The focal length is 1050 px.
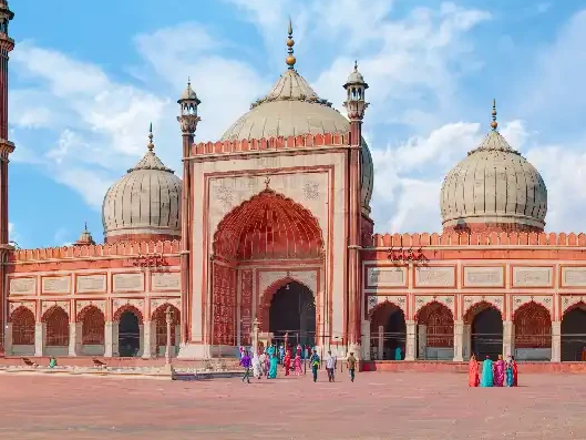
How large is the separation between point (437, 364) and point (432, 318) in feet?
13.7

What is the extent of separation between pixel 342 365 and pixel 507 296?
5.86 meters

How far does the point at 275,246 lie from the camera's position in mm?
38687

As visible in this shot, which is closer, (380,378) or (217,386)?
(217,386)

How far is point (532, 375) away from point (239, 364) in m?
9.10

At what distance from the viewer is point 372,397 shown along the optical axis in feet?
61.0

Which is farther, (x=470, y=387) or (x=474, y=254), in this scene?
(x=474, y=254)

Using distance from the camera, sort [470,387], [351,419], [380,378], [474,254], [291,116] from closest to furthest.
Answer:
[351,419]
[470,387]
[380,378]
[474,254]
[291,116]

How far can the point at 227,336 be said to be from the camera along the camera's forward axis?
37779 mm

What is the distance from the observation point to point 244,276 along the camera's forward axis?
128 ft

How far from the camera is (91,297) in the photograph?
40.3m

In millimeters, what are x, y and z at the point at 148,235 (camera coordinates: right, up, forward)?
(-6270, -671, 46222)

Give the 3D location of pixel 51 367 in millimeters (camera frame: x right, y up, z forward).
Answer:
(-6769, -4128, 29969)

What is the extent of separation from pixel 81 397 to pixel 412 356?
17843mm

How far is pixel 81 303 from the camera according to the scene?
40604mm

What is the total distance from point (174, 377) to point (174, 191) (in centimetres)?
2178

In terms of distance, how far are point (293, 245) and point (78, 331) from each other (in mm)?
9268

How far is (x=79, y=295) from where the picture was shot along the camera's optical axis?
40.6 m

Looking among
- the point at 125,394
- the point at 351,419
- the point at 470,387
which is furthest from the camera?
the point at 470,387

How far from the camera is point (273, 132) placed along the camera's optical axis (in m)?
40.5

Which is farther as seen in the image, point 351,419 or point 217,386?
point 217,386

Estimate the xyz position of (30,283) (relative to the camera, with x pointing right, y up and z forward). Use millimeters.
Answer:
(-10320, -2477, 41943)

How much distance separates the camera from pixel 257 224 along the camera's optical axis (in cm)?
3887
